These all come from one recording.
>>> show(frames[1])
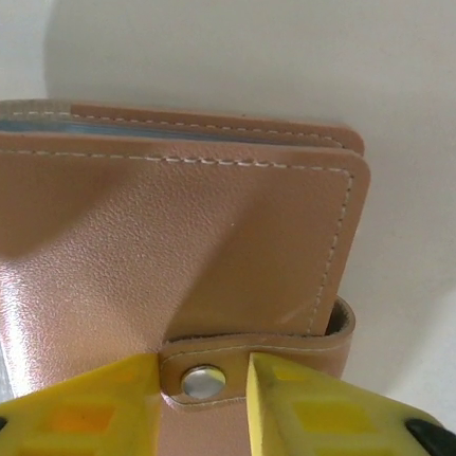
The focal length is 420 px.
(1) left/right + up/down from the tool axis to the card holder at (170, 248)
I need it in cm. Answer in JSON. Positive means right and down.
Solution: {"right_cm": -1, "down_cm": -3}
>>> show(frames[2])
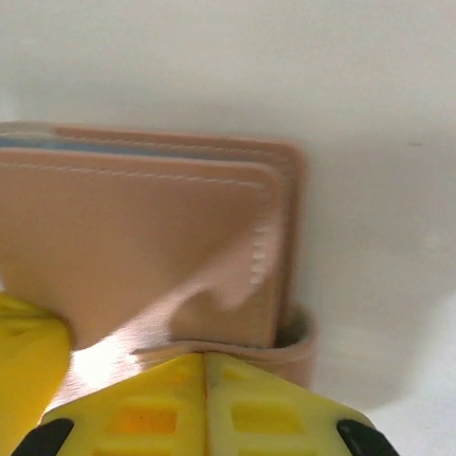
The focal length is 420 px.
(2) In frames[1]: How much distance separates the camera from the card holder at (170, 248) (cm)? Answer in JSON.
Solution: {"value_cm": 8}
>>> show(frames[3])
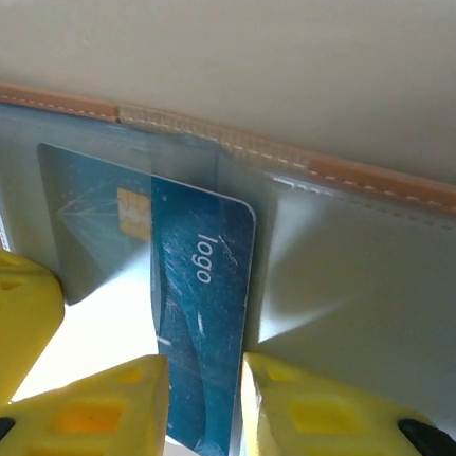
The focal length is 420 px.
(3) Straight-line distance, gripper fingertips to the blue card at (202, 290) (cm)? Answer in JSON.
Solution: {"value_cm": 2}
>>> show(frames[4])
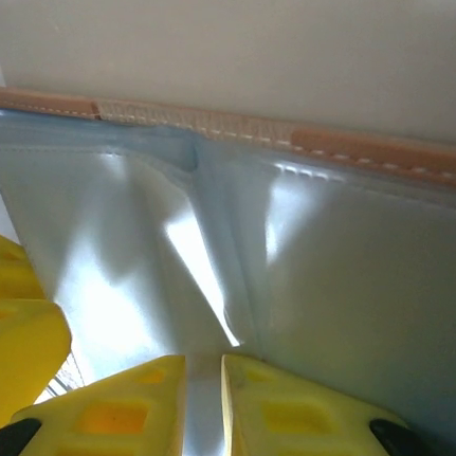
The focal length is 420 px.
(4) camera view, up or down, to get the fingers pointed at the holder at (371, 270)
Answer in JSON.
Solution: {"value": "up"}
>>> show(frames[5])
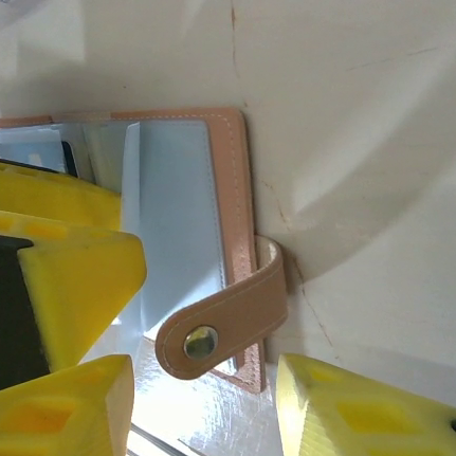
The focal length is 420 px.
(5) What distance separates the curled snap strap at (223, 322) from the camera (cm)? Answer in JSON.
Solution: {"value_cm": 11}
